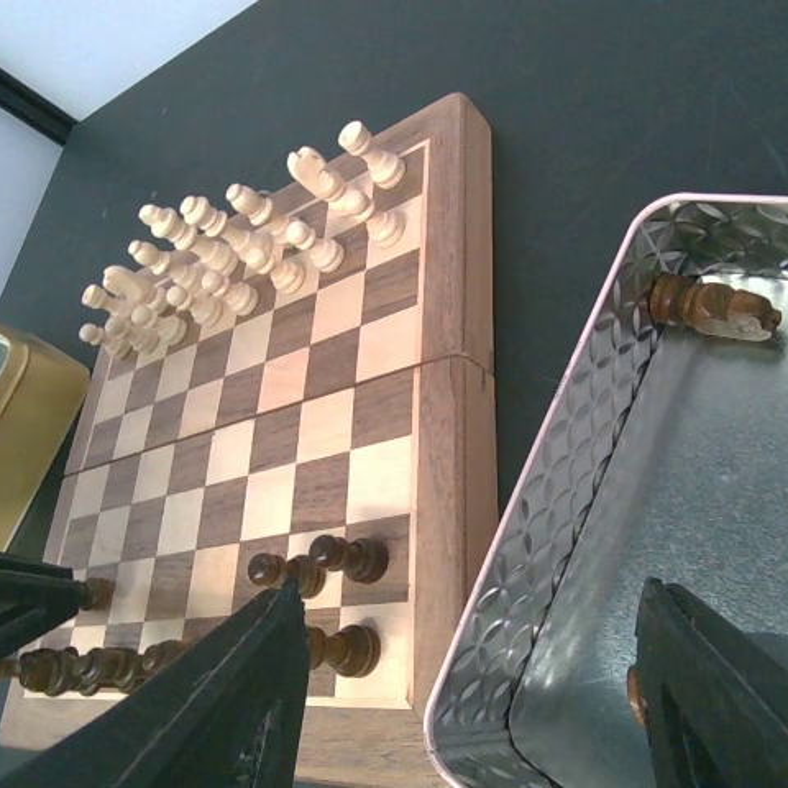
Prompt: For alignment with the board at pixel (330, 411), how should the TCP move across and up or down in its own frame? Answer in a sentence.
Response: It's 5.7 cm left and 5.2 cm down in the gripper's frame.

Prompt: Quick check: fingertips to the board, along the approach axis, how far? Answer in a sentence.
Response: It's 16.7 cm.

